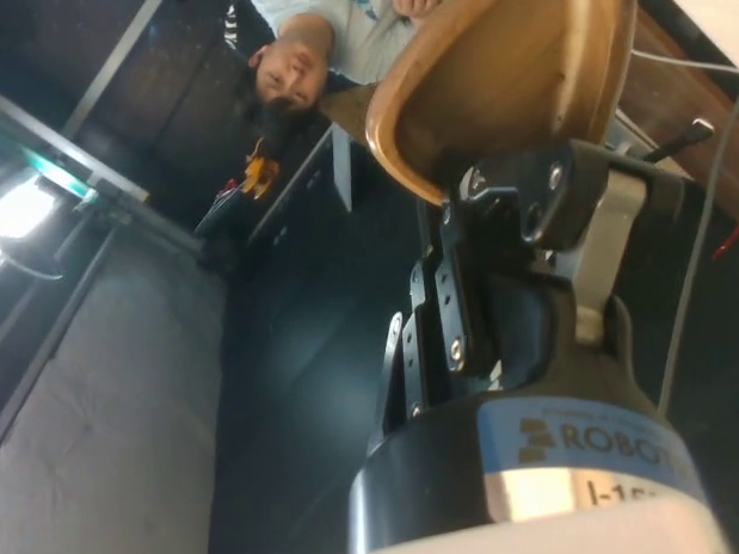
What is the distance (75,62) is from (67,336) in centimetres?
200.1

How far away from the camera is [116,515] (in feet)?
7.881

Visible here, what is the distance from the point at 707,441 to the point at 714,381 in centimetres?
11.7

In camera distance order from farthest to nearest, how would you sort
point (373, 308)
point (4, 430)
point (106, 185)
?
point (106, 185), point (373, 308), point (4, 430)

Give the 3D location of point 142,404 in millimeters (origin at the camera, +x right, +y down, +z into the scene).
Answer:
(-950, 533, 3046)

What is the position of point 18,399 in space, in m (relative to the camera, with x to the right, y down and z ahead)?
(-1.242, 0.434, 2.585)

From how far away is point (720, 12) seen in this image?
581 mm

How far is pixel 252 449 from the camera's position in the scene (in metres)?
2.856

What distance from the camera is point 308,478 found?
2.378m

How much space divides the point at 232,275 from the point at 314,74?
3149mm

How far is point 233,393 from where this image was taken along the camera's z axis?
11.219 feet

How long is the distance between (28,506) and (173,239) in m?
2.654

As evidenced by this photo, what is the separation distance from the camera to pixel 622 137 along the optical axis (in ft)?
4.858

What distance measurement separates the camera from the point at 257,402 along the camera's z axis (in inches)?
122.94

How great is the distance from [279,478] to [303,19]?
1.533 m

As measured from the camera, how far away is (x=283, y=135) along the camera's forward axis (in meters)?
1.921

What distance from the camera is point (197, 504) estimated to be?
107.28 inches

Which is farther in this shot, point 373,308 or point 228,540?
point 373,308

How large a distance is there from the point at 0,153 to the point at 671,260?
3.787 meters

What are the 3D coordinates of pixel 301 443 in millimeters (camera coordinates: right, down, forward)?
(-241, 590, 2562)

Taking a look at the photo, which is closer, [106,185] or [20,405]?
[20,405]

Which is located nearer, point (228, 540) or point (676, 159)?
point (676, 159)

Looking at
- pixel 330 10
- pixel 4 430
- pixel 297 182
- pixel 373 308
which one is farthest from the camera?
pixel 297 182
